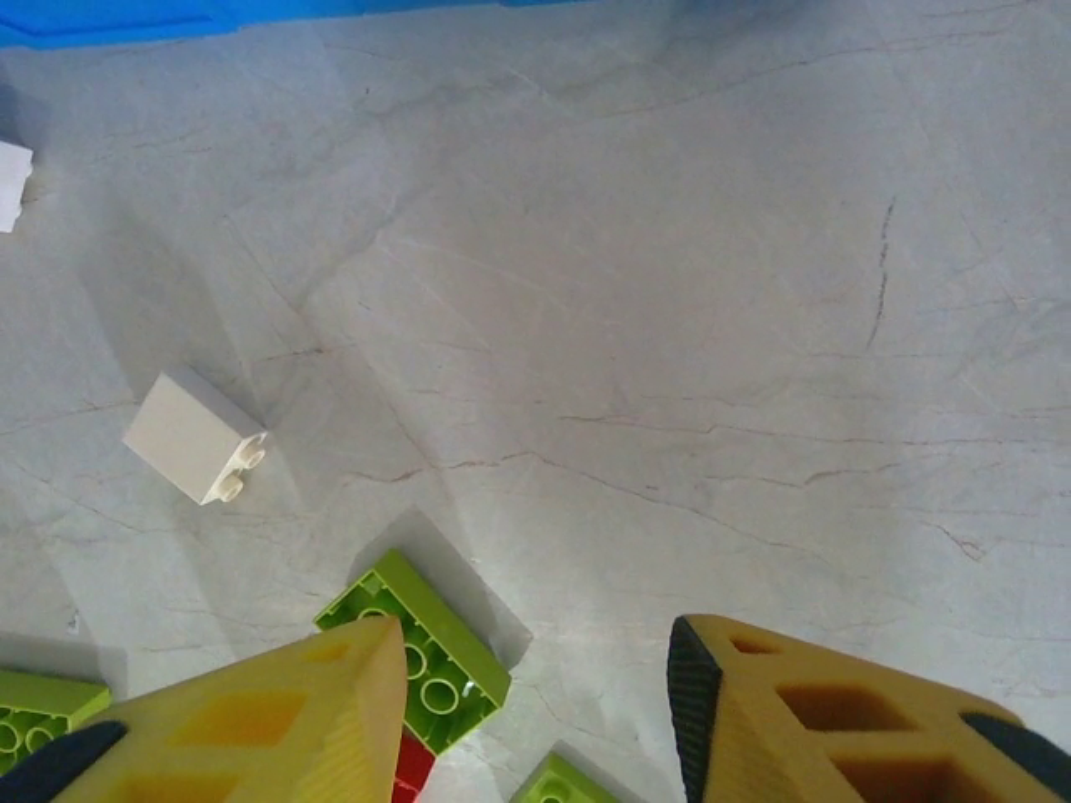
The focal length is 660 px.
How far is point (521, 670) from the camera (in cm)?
23.7
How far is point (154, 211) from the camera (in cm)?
23.5
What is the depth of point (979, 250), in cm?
19.4
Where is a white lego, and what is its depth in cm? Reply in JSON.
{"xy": [191, 434], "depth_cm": 22.8}
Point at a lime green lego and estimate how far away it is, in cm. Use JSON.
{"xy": [459, 685], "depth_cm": 21.9}
